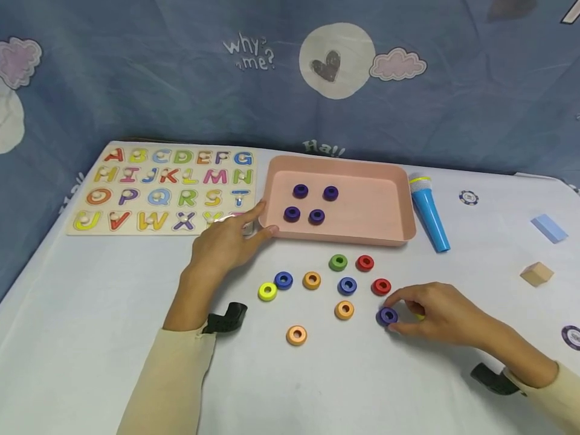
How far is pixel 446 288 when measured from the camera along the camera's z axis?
1.205 feet

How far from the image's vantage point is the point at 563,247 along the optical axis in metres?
0.502

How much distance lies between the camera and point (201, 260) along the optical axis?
0.382 metres

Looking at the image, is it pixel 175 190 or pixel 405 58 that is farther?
pixel 175 190

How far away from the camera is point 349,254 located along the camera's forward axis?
49.6cm

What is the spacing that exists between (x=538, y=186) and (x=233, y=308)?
0.671 m

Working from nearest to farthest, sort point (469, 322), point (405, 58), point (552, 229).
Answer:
point (469, 322)
point (405, 58)
point (552, 229)

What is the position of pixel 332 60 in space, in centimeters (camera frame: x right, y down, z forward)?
(6.8, -27.9, 46.2)

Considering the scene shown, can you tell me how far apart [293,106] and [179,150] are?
0.253 meters

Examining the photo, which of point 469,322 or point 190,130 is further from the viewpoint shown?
point 190,130

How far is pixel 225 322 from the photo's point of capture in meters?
0.383

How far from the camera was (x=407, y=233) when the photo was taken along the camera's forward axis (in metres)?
0.520

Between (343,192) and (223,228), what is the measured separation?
254 millimetres

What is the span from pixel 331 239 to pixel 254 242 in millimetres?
149

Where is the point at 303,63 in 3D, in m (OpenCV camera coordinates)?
(0.023, -0.281, 0.481)

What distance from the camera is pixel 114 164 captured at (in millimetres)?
585

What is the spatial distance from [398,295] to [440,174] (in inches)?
14.01

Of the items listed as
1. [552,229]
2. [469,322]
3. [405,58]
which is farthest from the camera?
[552,229]

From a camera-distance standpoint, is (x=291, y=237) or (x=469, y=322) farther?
(x=291, y=237)

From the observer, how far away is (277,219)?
1.727 feet

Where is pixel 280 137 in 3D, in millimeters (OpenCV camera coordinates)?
(-20, -194, 643)

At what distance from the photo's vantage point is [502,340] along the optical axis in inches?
12.46

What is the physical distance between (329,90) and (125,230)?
0.440m
